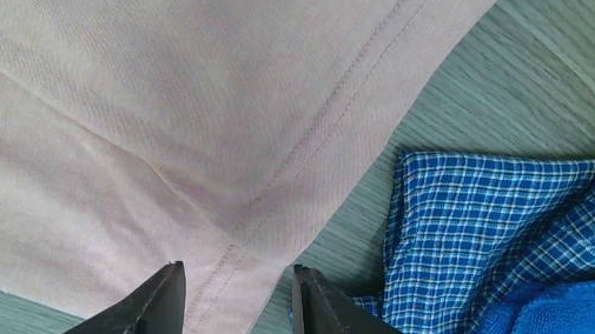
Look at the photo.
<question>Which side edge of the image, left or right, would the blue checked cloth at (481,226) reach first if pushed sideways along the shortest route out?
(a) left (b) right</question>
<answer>b</answer>
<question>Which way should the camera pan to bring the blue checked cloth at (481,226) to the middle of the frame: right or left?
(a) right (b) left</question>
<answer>a</answer>
